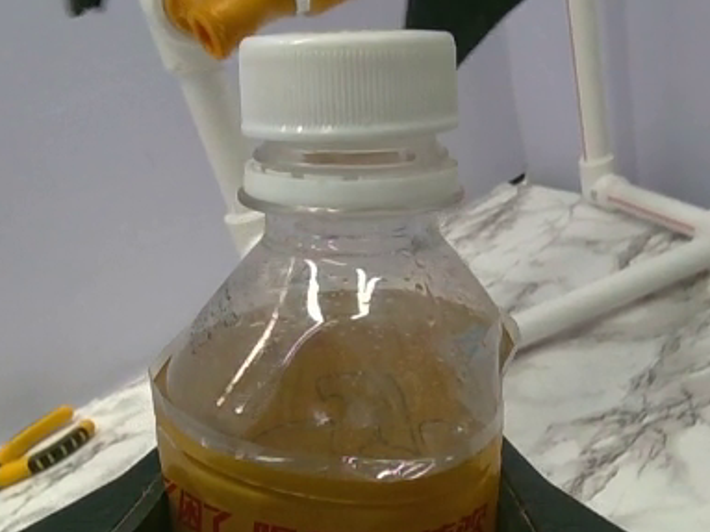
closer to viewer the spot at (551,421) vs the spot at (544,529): The spot at (544,529).
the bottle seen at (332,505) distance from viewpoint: 9 cm.
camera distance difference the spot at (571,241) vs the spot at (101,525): 61 cm.
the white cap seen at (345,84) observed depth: 9 cm.
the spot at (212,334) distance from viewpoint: 10 cm.
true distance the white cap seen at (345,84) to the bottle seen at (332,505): 5 cm.
